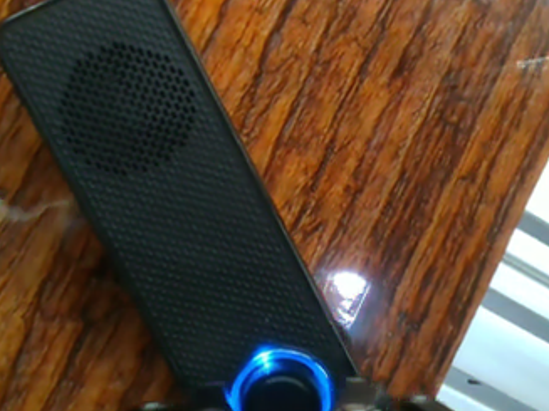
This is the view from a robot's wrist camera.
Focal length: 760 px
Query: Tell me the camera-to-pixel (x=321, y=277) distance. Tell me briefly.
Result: The camera is 33 cm from pixel (x=321, y=277).
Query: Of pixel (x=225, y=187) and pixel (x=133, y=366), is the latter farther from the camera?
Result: yes
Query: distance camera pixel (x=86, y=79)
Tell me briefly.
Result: Approximately 25 cm.
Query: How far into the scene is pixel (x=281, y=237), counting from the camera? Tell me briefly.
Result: Depth: 26 cm.
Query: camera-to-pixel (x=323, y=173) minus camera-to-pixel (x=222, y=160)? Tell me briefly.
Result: Roughly 7 cm.
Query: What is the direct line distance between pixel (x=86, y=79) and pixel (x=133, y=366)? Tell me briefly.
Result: That's roughly 13 cm.
